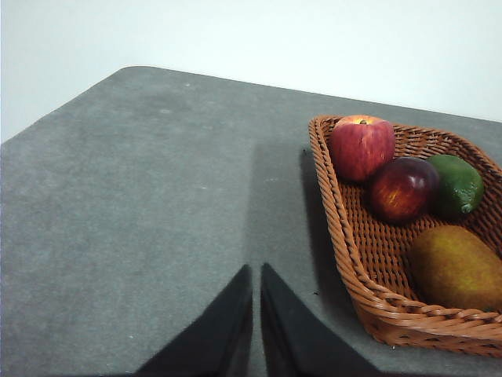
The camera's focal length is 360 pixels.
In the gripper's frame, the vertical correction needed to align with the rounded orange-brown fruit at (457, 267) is 71 mm down.
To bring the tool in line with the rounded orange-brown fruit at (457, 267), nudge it right.
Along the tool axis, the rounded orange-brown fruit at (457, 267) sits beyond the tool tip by 115 mm.
